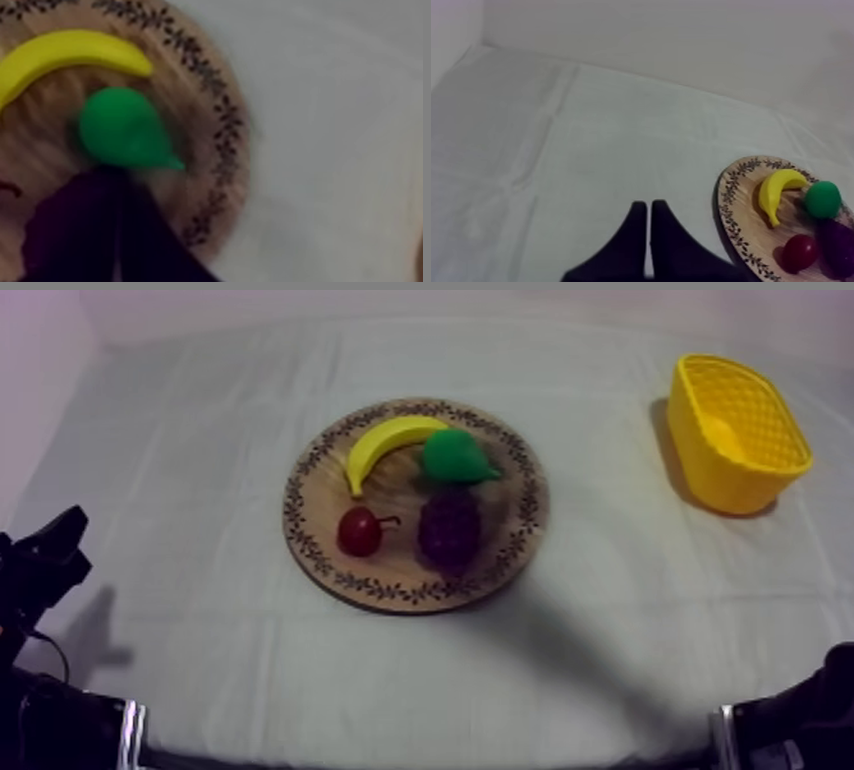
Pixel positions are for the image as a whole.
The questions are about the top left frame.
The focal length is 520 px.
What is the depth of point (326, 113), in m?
0.412
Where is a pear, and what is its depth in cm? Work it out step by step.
Location: (121, 127)
Edge pixels: (79, 128), (165, 128)
Span in the image = 165 − 79 = 86 px
Actual span ≈ 6.5 cm
Depth = focal length × actual span ÷ span in the image = 520 × 6.5 ÷ 86 = 39.3 cm
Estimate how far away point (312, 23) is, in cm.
43.1
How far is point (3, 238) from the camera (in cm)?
40.5
